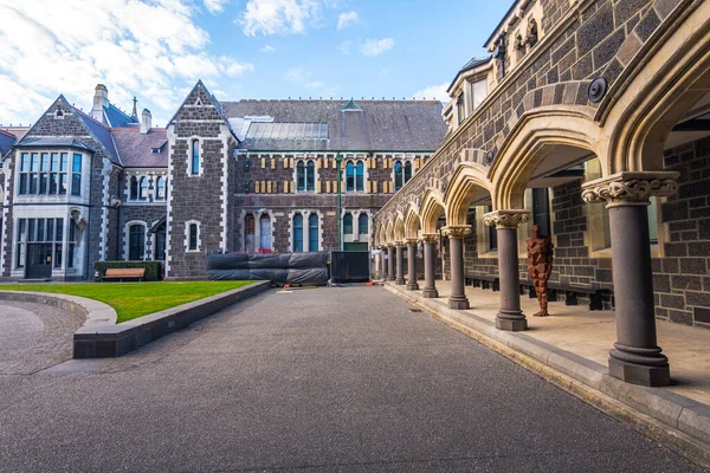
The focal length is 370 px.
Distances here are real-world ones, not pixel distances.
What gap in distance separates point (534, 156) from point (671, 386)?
3.22 metres

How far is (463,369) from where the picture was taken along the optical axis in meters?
4.54

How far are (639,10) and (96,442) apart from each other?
19.3ft

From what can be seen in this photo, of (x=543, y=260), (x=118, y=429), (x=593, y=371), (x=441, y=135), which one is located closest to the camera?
(x=118, y=429)

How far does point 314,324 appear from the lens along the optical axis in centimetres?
778

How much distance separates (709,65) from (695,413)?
8.62ft

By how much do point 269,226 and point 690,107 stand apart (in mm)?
24989

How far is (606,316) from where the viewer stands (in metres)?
6.92

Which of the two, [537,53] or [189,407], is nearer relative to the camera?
[189,407]

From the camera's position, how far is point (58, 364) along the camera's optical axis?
16.6 ft

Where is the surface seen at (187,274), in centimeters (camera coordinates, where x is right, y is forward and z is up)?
(-1047, 2298, -241)

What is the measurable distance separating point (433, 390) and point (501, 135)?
13.6ft

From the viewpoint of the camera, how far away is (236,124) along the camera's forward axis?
1174 inches

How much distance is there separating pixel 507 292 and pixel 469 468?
4029mm

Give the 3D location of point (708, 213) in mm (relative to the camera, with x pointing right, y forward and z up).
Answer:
(5309, 5523, 347)

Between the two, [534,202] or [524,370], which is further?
[534,202]

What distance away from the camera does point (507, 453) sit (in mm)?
2588

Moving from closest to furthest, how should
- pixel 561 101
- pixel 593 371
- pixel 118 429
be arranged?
pixel 118 429
pixel 593 371
pixel 561 101

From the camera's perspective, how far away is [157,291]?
42.4ft

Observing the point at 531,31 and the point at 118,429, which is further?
the point at 531,31

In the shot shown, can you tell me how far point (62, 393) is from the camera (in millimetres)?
3932

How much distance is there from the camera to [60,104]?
2561 centimetres

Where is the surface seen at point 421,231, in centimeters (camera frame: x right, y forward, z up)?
(201, 1103, 16)
